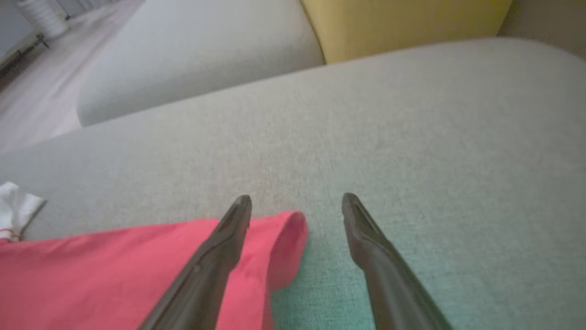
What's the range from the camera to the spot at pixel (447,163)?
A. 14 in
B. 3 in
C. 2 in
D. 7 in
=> D
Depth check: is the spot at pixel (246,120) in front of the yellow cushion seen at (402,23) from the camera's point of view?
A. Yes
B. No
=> A
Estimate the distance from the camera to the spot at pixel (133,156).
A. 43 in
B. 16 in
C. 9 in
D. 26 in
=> C
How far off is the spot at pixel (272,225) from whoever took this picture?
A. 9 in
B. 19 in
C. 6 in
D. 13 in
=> C
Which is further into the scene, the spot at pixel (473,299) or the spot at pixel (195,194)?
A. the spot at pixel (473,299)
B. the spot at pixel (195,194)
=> B
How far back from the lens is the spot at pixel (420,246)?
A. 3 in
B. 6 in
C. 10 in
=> B
